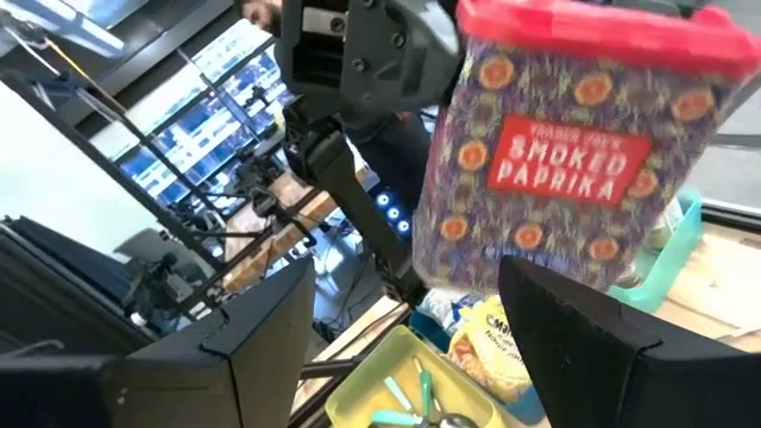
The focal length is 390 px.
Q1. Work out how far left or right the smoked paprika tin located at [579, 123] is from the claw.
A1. 3.8 cm right or so.

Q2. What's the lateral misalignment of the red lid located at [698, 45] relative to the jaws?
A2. About 5.7 cm right, I think.

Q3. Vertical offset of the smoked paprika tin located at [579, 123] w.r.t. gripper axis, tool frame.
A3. The smoked paprika tin located at [579, 123] is 4.3 cm up.

